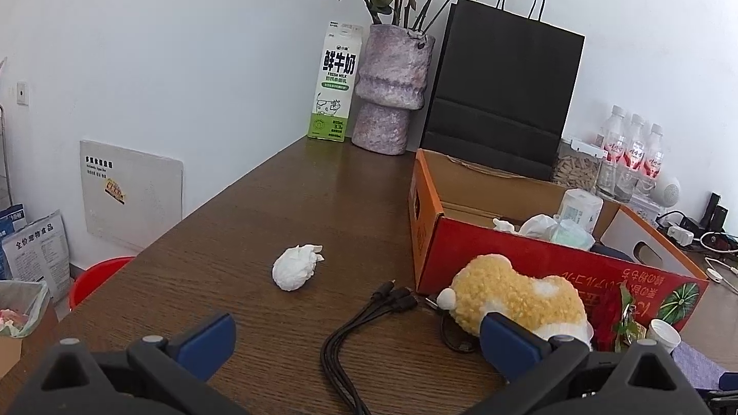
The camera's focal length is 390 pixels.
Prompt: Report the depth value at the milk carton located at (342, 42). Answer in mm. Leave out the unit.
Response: 660

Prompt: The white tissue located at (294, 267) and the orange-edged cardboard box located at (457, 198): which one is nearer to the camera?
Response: white tissue

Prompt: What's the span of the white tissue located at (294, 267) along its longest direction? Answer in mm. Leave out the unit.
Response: 42

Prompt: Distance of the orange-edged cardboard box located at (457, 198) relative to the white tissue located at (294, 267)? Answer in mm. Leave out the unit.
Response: 291

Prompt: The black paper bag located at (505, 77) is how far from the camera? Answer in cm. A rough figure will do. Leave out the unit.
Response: 62

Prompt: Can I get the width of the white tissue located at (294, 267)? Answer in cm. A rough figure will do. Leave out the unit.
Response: 3

